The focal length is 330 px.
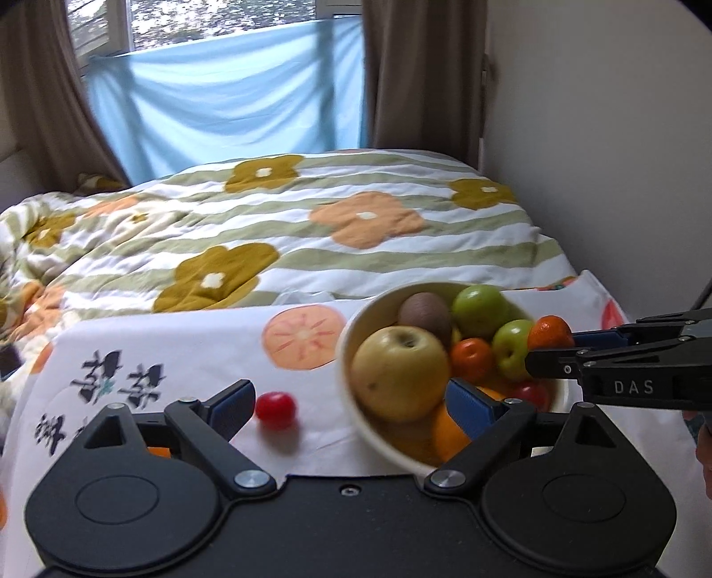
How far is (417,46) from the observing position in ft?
3.246

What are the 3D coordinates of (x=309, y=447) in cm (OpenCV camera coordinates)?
(-3.3, 10.7, 24.1)

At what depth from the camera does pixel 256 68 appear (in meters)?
1.131

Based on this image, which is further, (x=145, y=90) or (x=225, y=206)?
(x=145, y=90)

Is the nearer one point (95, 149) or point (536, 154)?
point (536, 154)

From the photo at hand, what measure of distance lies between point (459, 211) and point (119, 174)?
5.145 feet

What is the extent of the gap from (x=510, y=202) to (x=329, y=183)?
55.7cm

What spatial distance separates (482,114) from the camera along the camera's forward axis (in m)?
1.164

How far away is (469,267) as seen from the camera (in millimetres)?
677

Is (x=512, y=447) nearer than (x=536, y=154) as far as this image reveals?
Yes

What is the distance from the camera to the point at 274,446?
24.0 cm

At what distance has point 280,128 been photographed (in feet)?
4.416

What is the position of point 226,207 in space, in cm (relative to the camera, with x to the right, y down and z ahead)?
(-37.5, -30.5, 92.0)

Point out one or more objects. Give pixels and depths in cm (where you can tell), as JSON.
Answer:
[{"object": "cloth-covered table", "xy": [187, 351], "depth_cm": 30.7}, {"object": "blue sheet", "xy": [231, 98], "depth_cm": 120.4}, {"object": "flowered striped quilt", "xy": [311, 222], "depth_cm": 81.8}, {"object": "wall", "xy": [600, 134], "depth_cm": 61.6}, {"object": "small red fruit", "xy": [276, 407], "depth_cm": 24.4}, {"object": "bowl", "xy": [351, 338]}]

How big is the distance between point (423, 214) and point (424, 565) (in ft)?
2.924

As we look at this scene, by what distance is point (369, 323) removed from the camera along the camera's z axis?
299mm

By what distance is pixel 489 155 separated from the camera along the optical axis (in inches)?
48.45

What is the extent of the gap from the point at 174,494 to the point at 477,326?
0.274 m
